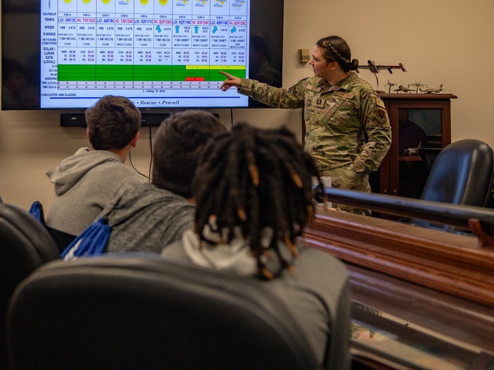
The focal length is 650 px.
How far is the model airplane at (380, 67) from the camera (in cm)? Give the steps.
Endpoints: (357, 65), (406, 70)
True size: about 29.2 cm
Size in pixels = sqrt((406 - 357)^2 + (70 - 65)^2) = 49 px
Depth = focal length * true size / size in pixels = 650 * 29.2 / 49 = 387.3 cm
